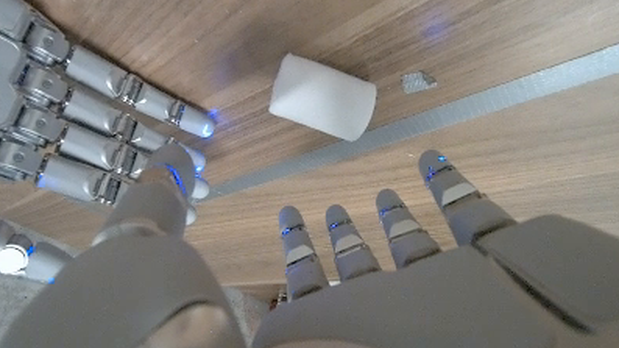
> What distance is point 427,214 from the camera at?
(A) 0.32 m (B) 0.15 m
(A) 0.32 m
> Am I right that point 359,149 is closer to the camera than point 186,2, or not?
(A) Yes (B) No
(B) No
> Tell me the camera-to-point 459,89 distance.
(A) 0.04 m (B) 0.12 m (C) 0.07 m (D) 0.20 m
(D) 0.20 m
